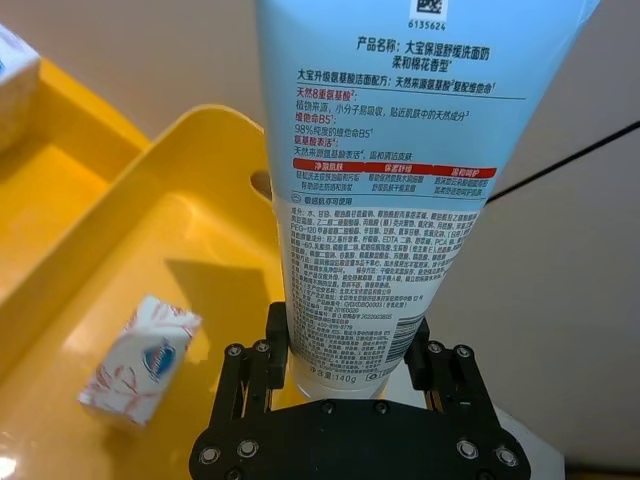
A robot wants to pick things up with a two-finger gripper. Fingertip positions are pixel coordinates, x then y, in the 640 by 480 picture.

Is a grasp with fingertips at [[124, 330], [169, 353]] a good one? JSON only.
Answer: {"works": false, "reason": "too_narrow"}

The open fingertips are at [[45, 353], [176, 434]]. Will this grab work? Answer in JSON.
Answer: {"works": true}

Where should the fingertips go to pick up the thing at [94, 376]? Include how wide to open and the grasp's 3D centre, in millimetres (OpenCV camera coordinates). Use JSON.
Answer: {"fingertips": [[88, 337], [179, 384]], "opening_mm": 57, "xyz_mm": [-106, 69, 222]}

